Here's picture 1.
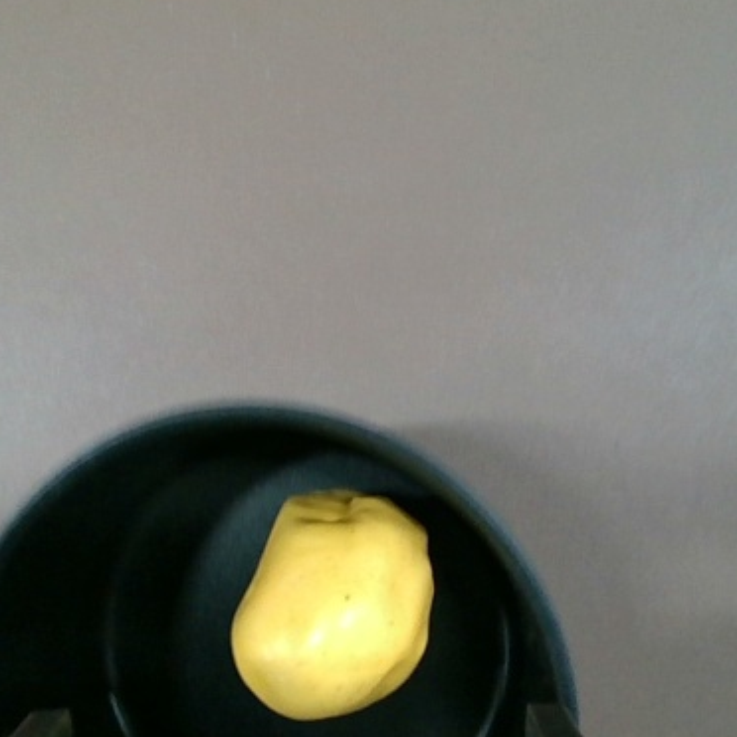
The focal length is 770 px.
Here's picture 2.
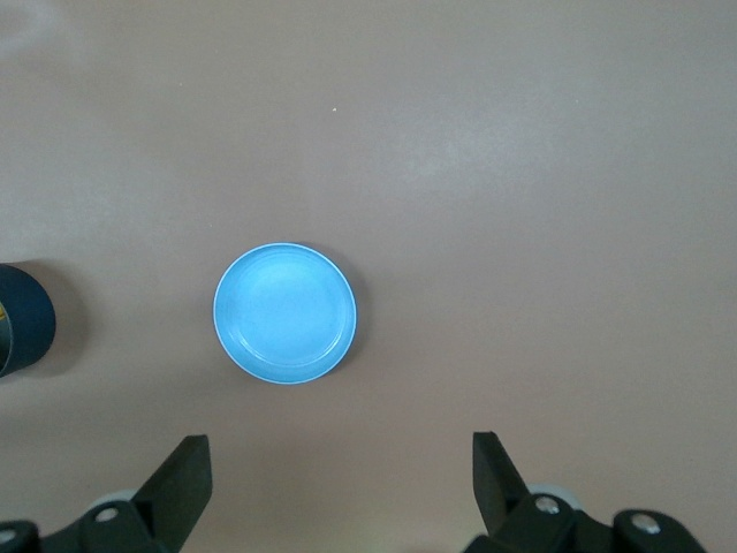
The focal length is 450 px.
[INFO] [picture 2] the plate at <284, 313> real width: 19.7 cm
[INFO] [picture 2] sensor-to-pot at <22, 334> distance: 58.6 cm
